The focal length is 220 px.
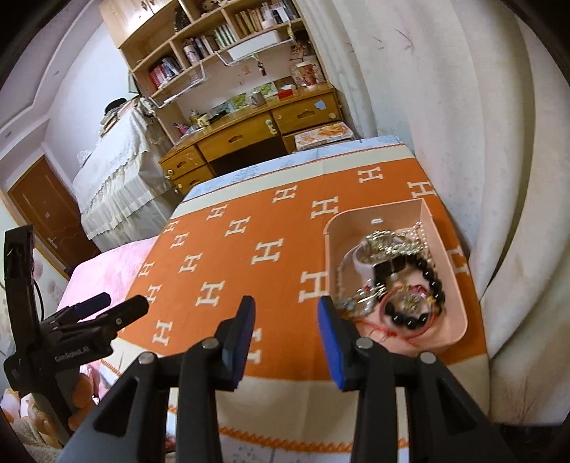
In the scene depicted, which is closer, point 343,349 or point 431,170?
point 343,349

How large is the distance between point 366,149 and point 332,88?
68.4cm

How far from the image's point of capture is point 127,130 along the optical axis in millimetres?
1117

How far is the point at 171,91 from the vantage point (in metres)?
1.23

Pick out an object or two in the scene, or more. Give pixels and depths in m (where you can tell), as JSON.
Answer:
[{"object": "pink tray", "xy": [459, 320], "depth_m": 0.139}, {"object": "black bead bracelet", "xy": [432, 281]}]

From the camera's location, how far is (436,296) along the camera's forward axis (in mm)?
183

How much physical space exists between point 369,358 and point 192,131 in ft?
5.77

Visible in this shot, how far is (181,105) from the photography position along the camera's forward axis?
1.37 meters

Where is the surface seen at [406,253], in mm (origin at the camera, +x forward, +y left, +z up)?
(208, -129, -8)

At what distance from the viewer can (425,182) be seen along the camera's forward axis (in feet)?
1.02

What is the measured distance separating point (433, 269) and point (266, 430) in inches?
10.11

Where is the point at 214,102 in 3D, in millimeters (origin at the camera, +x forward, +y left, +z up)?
(1363, 556, 1116)

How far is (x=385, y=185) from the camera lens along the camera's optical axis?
34.1cm

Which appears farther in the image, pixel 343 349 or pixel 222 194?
pixel 222 194

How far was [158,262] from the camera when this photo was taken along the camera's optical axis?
461mm

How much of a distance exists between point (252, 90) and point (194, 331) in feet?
5.35

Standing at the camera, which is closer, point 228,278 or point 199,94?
point 228,278

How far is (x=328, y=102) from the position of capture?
906mm
